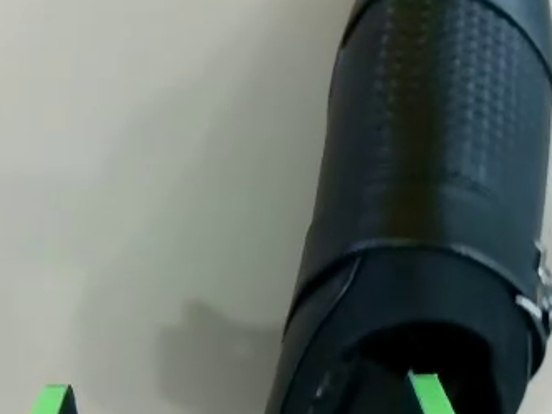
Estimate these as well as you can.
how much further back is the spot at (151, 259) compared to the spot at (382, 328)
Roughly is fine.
around 96 mm
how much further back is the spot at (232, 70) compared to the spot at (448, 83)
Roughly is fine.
around 60 mm
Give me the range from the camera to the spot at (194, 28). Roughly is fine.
around 230 mm
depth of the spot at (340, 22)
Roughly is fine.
around 232 mm
